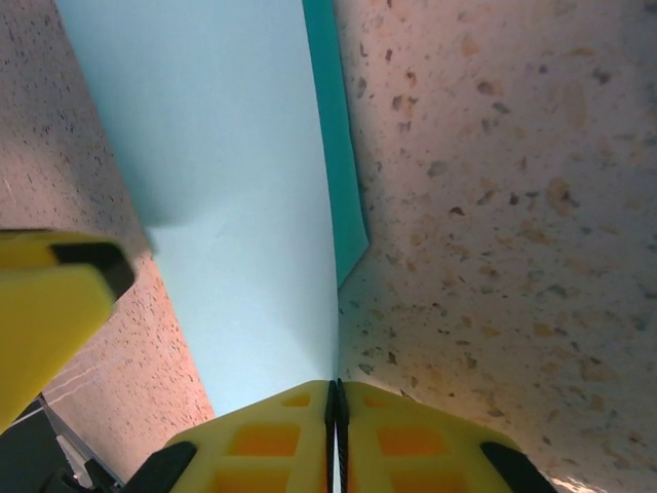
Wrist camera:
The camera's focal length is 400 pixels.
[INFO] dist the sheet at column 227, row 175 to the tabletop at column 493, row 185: 67 mm
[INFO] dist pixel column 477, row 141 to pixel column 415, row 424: 49 mm
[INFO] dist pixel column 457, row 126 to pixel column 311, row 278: 49 mm
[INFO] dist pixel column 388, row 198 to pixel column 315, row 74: 27 mm
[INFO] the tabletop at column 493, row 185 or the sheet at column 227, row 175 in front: The tabletop
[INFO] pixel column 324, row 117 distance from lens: 77 mm
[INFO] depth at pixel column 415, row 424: 69 mm
